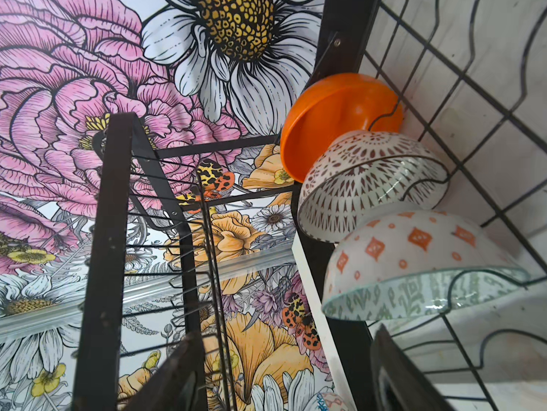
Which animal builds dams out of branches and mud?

Beavers build dams out of branches and mud.

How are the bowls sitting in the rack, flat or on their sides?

tipped on their sides

lateral delta fingertips to the point @ <410, 251>
Measure in cm.

6.3 centimeters right.

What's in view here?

Three bowls in a black wire rack, a colourful floral-print surface, a pale wall and dark gripper fingers at the bottom edge.

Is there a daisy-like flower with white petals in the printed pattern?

Yes, there's a big one with a yellow centre near the top.

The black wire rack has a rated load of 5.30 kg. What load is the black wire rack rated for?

The black wire rack is rated for 5.30 kg.

